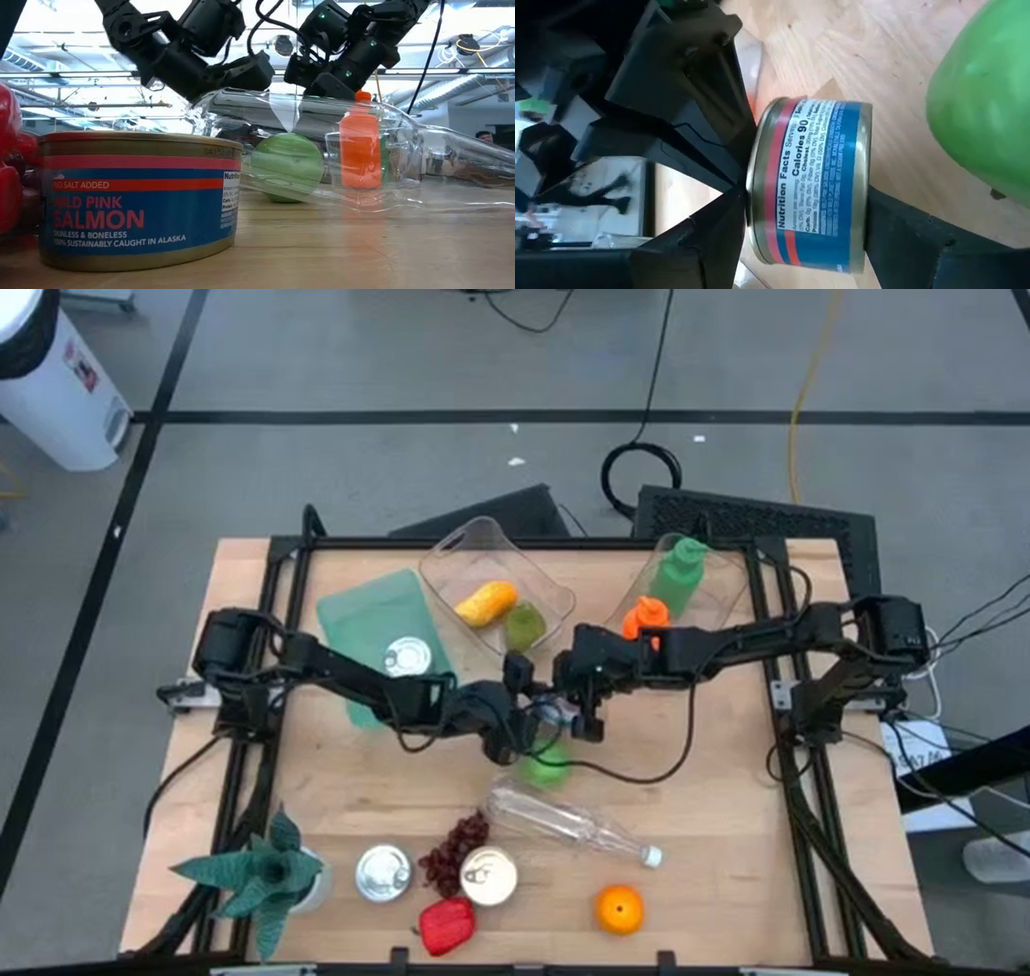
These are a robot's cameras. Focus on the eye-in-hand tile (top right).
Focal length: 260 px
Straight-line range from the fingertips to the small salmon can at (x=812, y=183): 21 mm.
